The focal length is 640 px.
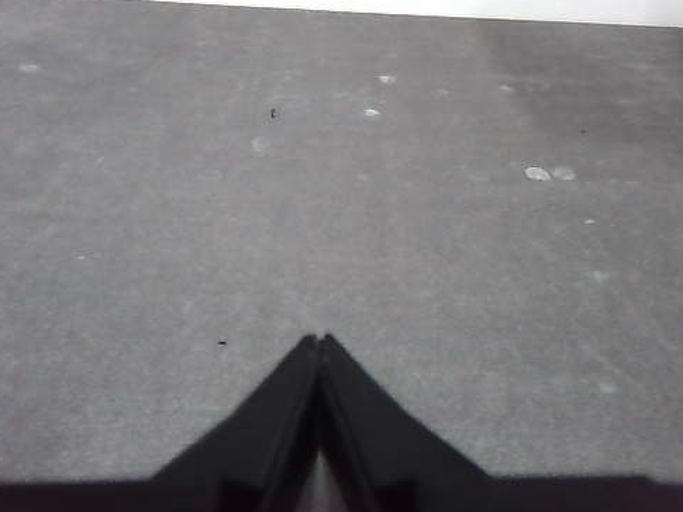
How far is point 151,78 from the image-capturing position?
1.674 ft

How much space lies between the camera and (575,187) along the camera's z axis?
412mm

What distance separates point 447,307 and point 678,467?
4.42 inches

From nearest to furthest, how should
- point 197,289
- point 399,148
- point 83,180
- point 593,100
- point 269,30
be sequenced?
point 197,289 → point 83,180 → point 399,148 → point 593,100 → point 269,30

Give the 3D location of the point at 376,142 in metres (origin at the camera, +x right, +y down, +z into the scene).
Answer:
(0.025, -0.079, 0.444)

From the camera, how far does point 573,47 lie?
62.8cm

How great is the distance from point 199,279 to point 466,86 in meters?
0.322

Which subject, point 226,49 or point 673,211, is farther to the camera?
point 226,49

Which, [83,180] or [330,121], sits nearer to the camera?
[83,180]

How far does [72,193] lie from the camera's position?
1.208 ft

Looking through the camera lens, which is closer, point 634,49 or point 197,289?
point 197,289

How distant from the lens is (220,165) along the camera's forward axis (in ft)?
1.333

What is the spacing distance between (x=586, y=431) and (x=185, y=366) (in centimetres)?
16.4

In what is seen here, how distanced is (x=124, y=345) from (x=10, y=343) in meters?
0.048

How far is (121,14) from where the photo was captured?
632 millimetres

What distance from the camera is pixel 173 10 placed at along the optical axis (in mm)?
654

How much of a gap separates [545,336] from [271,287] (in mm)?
131

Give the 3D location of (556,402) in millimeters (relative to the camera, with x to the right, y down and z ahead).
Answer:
(88, 60, 270)

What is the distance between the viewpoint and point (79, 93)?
1.567 feet

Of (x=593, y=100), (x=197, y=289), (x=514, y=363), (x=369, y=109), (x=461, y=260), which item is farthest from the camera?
(x=593, y=100)

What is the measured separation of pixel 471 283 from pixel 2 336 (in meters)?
0.221

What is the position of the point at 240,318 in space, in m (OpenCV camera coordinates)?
(-0.047, 0.029, 0.296)

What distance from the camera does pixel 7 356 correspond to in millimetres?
268
